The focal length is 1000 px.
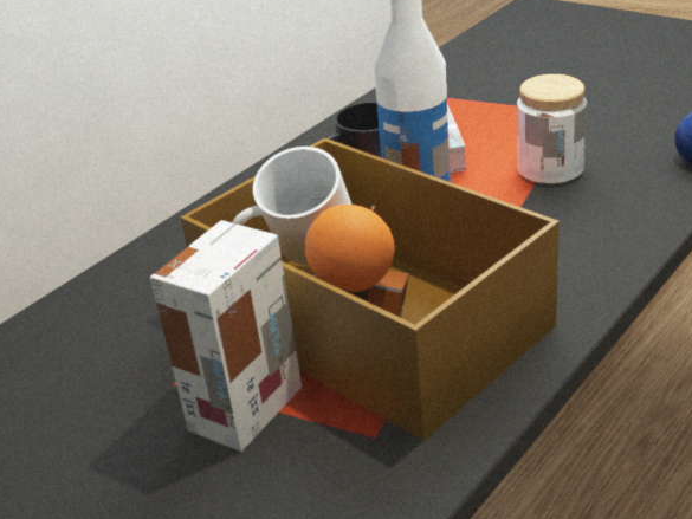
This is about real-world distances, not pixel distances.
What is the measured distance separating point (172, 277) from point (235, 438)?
15.8 cm

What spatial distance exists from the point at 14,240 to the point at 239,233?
1.942 ft

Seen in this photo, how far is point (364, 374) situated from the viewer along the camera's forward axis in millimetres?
872

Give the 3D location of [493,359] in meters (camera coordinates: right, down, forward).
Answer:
(0.133, 0.091, 0.899)

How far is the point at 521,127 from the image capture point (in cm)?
117.5

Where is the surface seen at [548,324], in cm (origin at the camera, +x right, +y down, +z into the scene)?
(19.4, 6.2, 95.5)

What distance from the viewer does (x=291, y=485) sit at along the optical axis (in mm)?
828

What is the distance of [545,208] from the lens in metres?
1.151

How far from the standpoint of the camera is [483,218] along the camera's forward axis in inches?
37.92

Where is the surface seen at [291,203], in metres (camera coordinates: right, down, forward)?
(-0.056, -0.057, 1.030)

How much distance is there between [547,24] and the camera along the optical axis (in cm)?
162.4

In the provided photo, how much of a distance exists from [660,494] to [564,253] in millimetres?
666

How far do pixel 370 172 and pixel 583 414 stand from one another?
2.806ft

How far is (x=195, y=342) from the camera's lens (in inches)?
32.13

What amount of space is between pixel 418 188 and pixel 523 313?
18.0 centimetres

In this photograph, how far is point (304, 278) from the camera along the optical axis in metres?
0.869

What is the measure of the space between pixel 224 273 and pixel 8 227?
2.040 ft

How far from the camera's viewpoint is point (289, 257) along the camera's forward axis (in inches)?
39.27
